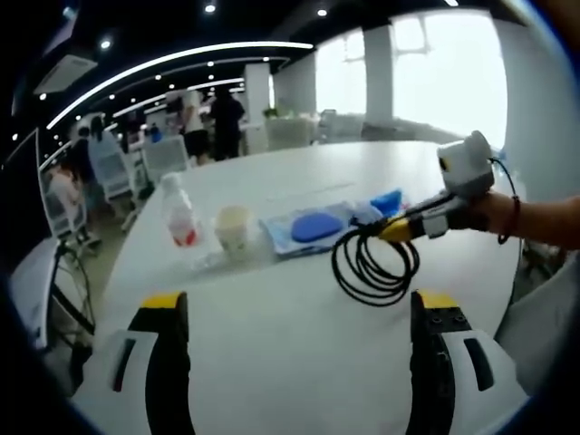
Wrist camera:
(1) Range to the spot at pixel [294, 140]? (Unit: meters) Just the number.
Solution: 1.94
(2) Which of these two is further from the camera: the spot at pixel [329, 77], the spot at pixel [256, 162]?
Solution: spot at pixel [329, 77]
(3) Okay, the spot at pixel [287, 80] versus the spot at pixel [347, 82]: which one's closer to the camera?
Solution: spot at pixel [347, 82]
